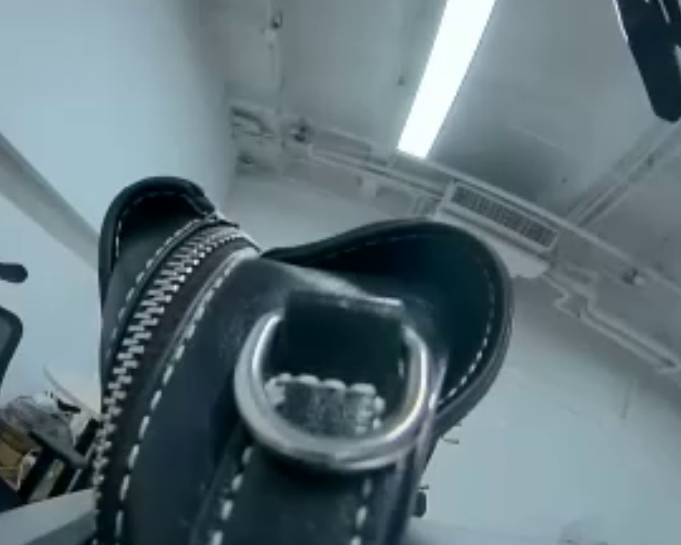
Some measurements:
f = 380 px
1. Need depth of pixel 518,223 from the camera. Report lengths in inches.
Somewhere near 113.1 inches.
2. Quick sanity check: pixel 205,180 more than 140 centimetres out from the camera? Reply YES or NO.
YES.
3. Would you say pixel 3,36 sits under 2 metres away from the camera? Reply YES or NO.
YES.
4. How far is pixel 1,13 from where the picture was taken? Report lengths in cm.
About 79.9 centimetres.
